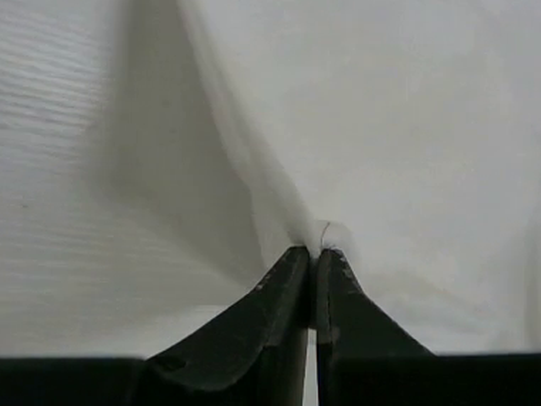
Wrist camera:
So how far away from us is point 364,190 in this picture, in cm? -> around 27.3 centimetres
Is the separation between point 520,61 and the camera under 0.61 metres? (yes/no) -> yes
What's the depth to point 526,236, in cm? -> around 38.0 centimetres
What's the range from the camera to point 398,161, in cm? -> around 28.8 centimetres
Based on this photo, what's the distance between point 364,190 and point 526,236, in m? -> around 0.176 metres
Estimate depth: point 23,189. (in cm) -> around 17.5 centimetres
